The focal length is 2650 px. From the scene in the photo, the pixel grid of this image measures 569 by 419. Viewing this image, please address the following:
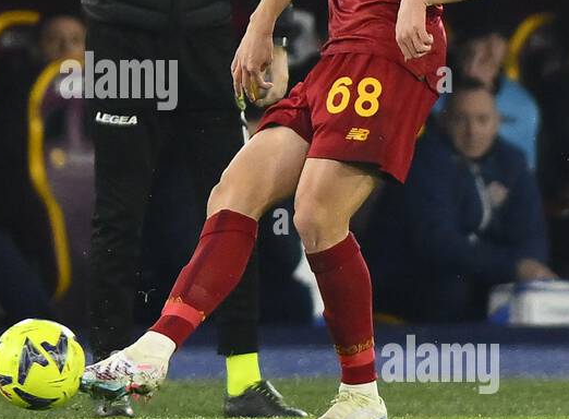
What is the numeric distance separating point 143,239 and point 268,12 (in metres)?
4.50

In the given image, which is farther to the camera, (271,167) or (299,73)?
(299,73)

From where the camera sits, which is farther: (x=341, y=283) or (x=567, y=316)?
(x=567, y=316)

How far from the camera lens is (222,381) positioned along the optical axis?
8876mm

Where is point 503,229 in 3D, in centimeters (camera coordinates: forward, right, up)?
(1124, 92, -8)

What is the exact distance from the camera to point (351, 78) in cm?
629

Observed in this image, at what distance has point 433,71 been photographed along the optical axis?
6.36m

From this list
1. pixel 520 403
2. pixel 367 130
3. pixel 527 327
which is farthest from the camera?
pixel 527 327

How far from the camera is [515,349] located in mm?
10377

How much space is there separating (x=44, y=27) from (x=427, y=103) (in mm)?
5287

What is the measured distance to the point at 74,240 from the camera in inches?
445

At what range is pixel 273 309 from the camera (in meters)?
11.2

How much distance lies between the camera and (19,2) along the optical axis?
38.9 feet

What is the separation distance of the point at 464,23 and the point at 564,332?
6.08 ft

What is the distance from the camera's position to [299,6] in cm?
1199

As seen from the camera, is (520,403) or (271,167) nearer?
(271,167)

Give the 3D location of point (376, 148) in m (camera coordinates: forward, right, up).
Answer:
(6.23, 0.22, 0.14)

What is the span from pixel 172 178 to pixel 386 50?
4.86m

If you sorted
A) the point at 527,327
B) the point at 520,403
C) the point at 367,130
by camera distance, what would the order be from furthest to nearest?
1. the point at 527,327
2. the point at 520,403
3. the point at 367,130

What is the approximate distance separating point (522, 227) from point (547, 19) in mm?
1318

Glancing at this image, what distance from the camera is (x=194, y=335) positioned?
11.0 metres

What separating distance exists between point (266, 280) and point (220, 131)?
12.8 feet

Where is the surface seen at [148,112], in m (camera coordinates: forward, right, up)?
(7.22, -0.37, 0.26)
